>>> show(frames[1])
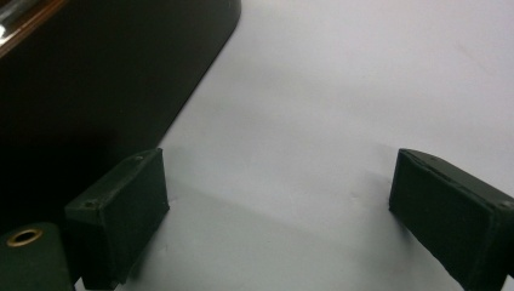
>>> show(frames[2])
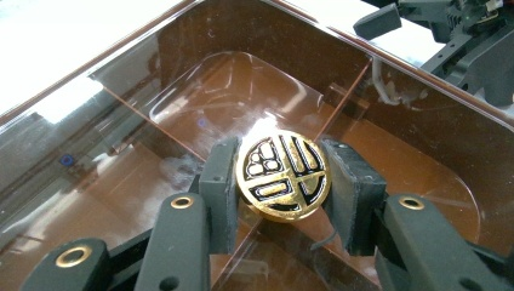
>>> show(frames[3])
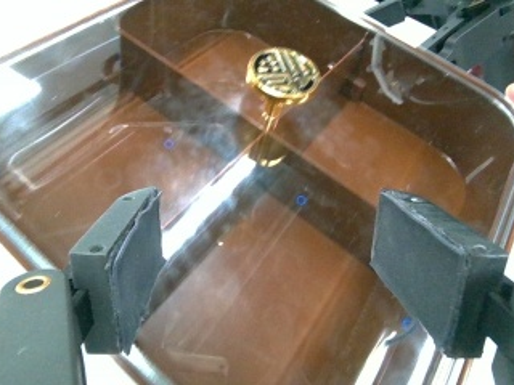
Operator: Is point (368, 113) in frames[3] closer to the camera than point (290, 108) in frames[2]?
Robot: no
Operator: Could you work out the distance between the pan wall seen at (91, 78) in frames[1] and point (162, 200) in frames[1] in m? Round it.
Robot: around 0.05 m
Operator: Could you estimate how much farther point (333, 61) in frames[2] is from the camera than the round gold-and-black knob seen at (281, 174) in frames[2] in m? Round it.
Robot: around 0.10 m
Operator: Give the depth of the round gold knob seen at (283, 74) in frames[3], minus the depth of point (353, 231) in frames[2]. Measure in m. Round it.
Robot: 0.09 m
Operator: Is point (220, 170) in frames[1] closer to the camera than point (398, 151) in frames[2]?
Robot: yes
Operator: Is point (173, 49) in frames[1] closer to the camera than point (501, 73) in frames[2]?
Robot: yes
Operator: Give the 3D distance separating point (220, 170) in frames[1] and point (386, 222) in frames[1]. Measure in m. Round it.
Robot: around 0.09 m
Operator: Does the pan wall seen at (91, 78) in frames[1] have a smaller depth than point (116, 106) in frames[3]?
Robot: yes
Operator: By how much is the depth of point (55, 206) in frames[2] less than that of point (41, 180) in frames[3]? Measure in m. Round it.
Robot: 0.04 m
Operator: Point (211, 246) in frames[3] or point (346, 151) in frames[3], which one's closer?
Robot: point (211, 246) in frames[3]
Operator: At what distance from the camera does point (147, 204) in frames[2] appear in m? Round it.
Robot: around 0.17 m
